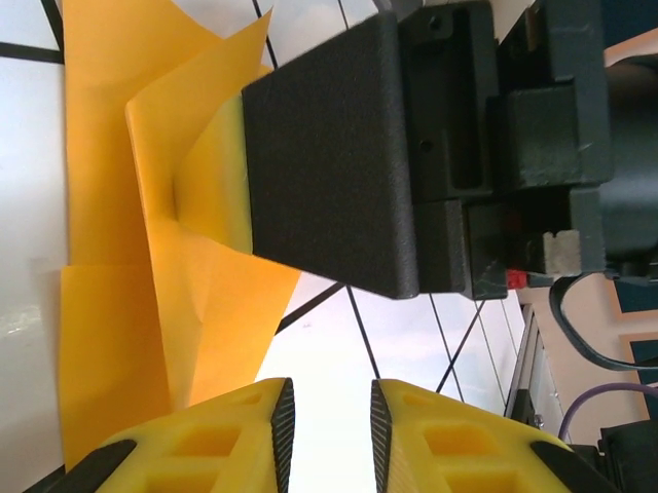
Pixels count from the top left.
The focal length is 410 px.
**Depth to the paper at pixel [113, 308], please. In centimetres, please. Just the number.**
11

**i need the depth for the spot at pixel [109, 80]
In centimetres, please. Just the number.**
12

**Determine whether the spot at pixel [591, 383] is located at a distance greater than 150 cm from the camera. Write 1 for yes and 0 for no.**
0

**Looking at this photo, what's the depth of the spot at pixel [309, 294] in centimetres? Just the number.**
18

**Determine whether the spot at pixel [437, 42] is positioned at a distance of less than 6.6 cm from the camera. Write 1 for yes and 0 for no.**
0

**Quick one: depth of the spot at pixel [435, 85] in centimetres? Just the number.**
9

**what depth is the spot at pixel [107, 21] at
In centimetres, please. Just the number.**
12

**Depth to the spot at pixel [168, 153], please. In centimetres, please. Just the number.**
12

